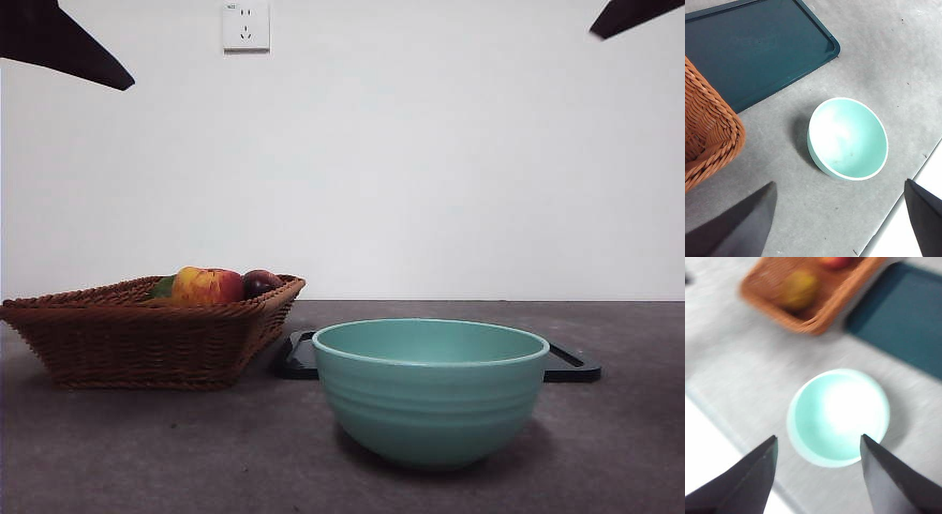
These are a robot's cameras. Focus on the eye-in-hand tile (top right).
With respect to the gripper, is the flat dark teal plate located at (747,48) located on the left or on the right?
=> left
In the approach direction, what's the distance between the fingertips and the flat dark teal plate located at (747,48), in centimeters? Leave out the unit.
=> 28.9
